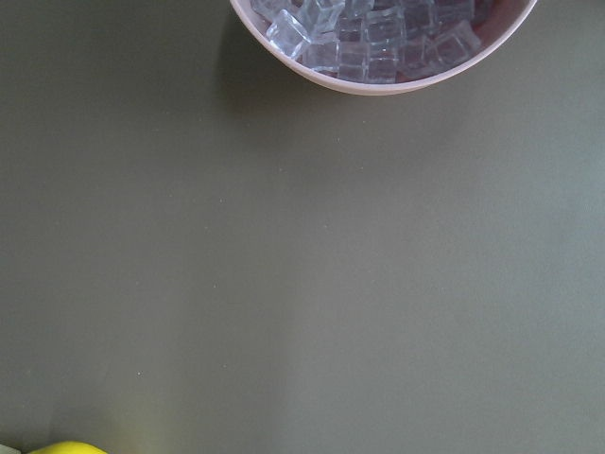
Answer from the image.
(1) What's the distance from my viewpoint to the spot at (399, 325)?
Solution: The depth is 35.0 cm.
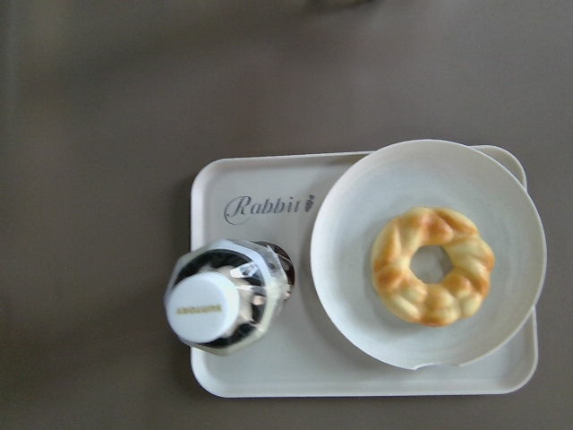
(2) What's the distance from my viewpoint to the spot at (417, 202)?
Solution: The depth is 37.7 cm.
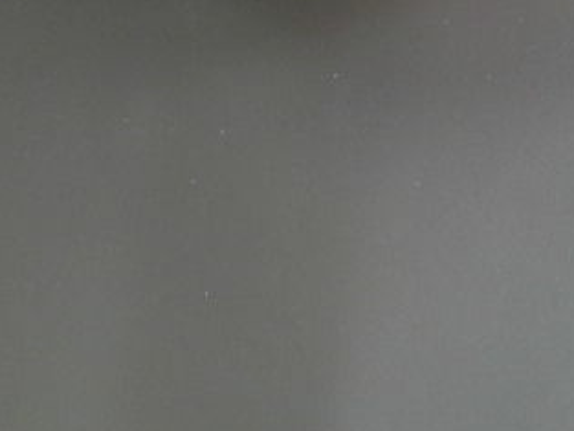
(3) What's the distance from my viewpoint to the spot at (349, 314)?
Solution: The depth is 36.9 cm.
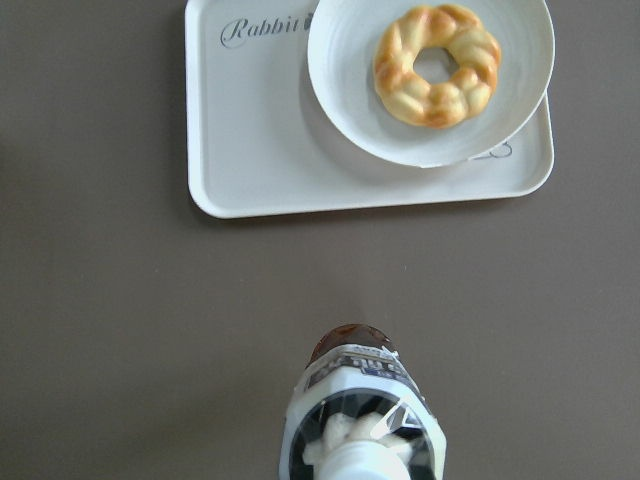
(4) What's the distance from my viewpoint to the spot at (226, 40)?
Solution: The depth is 42.7 cm.
